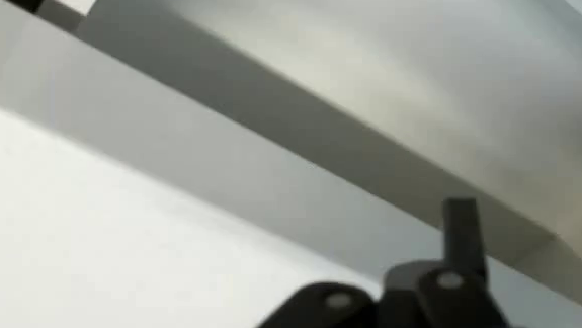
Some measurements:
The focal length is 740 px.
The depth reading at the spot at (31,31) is 22.1 cm.
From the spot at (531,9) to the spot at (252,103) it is 14.6 cm.
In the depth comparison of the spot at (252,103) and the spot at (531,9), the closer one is the spot at (531,9).
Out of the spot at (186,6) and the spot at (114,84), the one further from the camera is the spot at (186,6).
